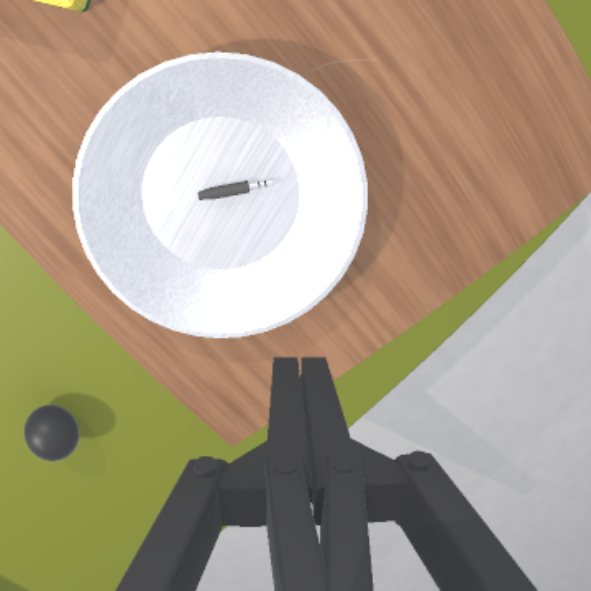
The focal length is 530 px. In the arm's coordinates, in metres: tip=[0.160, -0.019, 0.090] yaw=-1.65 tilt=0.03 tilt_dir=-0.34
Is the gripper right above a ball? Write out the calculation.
Ball: pixel (51, 432)
Going straight down, the gripper lands at: (276, 206)
Offset right in the picture: about -0.147 m
Offset up in the picture: about -0.140 m
Picture right, in the arm's axes = (cos(yaw), sin(yaw)) = (cos(-1.65), sin(-1.65)) = (-0.079, -0.997)
Picture up, in the arm's axes = (-sin(yaw), cos(yaw)) = (0.997, -0.079)
Move = offset right * picture right + offset up * picture up = -0.147 * (-0.079, -0.997) + (-0.140) * (0.997, -0.079) = (-0.128, 0.158) m
New position = tip + move = (0.160, -0.019) + (-0.128, 0.158) = (0.032, 0.139) m
Distance to move = sqrt((-0.128)^2 + 0.158^2) = 0.203 m
Lined up (within 0.02 m)? 0.203 >= 0.02, so no
